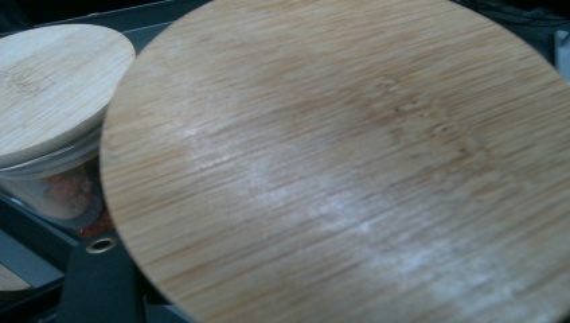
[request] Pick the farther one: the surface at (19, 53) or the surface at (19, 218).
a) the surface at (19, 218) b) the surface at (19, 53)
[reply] a
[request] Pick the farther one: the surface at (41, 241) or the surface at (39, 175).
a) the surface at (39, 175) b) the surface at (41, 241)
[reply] b
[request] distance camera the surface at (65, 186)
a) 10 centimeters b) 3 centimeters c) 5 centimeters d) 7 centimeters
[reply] a
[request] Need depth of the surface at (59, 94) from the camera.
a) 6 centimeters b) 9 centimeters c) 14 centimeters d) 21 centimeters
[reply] b
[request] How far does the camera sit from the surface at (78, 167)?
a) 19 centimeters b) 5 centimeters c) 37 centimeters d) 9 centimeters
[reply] d
